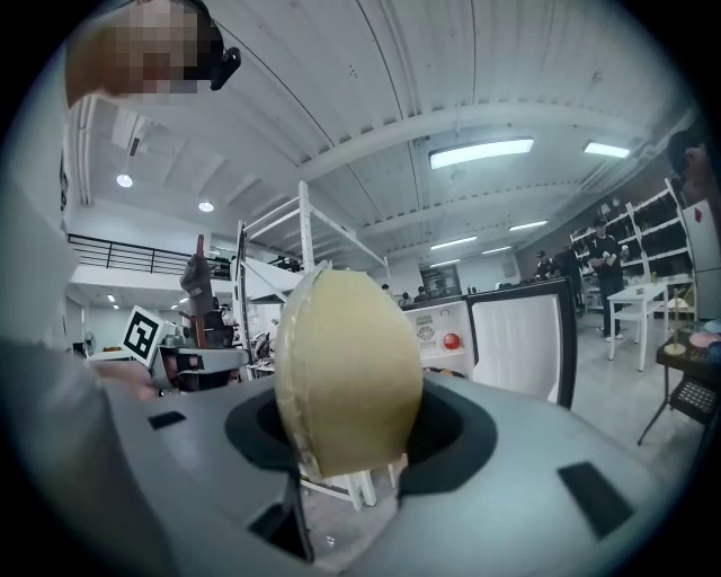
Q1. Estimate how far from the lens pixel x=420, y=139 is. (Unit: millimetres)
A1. 1437 millimetres

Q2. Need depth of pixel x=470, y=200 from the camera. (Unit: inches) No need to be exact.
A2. 104 inches

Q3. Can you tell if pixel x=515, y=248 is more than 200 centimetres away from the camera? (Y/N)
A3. Y

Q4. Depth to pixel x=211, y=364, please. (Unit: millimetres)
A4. 175 millimetres

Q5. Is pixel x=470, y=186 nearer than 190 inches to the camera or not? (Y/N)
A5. Y

